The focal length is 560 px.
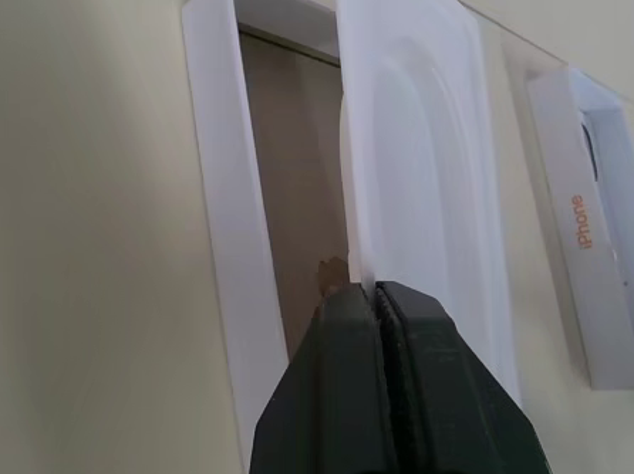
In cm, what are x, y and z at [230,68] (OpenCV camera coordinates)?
(-2.1, -4.1, 13.7)

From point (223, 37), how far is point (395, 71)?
49 millimetres

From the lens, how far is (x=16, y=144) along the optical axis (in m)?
0.114

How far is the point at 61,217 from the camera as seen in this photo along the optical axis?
0.116 meters

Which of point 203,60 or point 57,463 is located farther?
point 203,60

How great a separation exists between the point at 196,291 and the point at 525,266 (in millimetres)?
190

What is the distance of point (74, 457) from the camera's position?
104 mm

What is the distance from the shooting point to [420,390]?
0.212 ft

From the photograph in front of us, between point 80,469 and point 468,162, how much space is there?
0.142 metres

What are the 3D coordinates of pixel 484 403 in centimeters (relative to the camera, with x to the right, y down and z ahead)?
(2.0, 2.0, 6.5)

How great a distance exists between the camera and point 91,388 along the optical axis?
110mm

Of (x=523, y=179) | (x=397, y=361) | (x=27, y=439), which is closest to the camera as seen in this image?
(x=397, y=361)

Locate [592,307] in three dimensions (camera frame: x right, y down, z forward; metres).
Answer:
(0.149, 0.038, 0.300)

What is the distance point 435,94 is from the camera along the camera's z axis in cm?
17.5

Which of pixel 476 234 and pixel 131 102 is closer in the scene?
pixel 131 102

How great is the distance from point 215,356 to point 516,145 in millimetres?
226

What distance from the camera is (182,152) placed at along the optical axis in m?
0.141

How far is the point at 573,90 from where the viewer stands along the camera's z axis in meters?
0.319

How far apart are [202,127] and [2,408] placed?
0.258 feet

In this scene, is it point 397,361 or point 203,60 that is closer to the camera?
point 397,361

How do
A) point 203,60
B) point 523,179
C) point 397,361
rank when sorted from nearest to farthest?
point 397,361, point 203,60, point 523,179

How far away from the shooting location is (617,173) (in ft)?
1.209

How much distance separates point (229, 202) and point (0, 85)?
0.053 m
